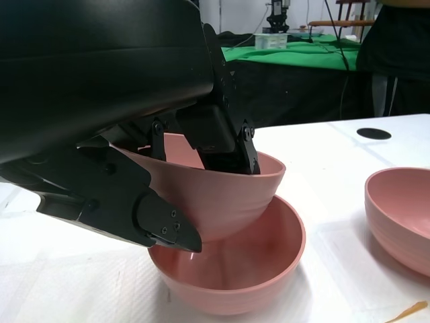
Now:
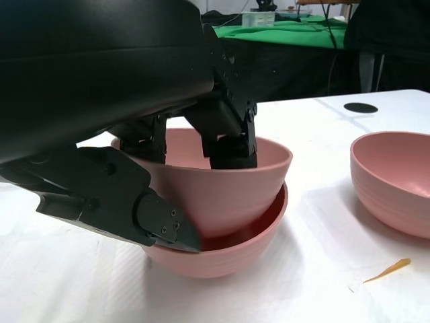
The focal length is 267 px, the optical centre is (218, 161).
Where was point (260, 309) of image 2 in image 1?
out of view
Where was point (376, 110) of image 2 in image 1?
[389, 136]
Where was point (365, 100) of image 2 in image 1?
[378, 125]
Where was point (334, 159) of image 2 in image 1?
[347, 189]
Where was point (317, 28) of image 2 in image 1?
[329, 50]
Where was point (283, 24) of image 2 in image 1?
[295, 45]
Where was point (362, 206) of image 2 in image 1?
[377, 243]
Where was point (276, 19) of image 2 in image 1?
[288, 40]
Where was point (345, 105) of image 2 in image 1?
[357, 131]
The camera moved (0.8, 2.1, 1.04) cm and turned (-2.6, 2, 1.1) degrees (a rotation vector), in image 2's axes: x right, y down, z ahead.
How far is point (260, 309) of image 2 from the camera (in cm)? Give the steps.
Same point in image 1: out of view, so can't triangulate
Depth ≈ 17.5 cm
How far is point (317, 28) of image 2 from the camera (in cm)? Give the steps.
Same point in image 1: (329, 50)
Lens distortion: small
Corrected for the turn = (329, 50) rotated by (2.6, -2, -1.1) degrees = (318, 35)
Disparity in y = 35 − 28 = 7 px, too small to triangulate
Depth ≈ 93.1 cm
